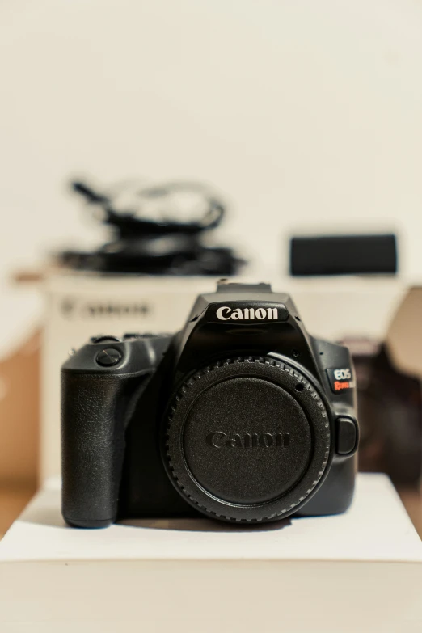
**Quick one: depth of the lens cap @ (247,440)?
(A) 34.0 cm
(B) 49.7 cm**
(A)

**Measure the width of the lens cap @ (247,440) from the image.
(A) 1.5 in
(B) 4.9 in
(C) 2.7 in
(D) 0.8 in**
(C)

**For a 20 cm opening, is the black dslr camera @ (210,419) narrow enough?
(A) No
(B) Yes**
(B)

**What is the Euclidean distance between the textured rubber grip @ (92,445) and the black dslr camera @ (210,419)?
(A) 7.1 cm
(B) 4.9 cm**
(B)

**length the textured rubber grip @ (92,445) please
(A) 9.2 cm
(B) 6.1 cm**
(B)

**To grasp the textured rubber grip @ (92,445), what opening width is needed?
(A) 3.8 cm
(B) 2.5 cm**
(B)

